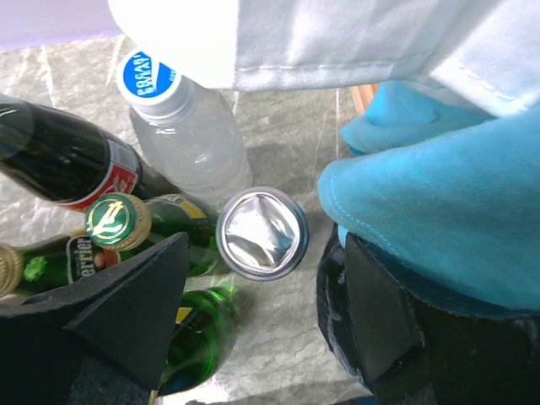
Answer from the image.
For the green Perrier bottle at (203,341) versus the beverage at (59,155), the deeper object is the green Perrier bottle.
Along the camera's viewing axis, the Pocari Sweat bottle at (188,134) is 18.0 cm out.
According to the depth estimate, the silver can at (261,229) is 19.4 cm from the camera.
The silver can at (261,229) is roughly 5.5 cm across.
